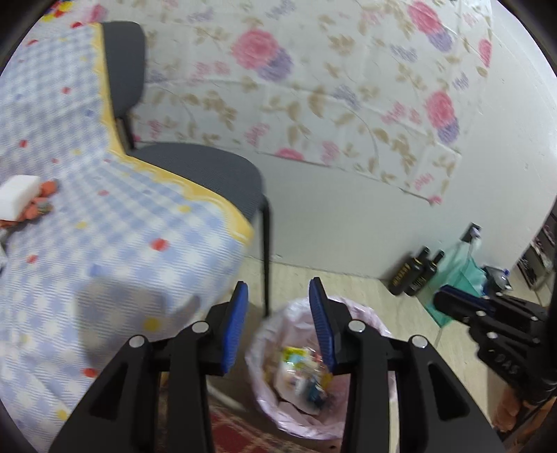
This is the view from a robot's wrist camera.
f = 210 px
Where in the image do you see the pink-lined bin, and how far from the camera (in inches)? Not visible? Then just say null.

(315, 401), 14.5 inches

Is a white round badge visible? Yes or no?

No

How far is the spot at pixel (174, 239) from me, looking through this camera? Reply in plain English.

The spot at pixel (174, 239) sits about 7.6 inches away.

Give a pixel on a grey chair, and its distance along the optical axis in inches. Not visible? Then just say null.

(209, 174), 11.4 inches

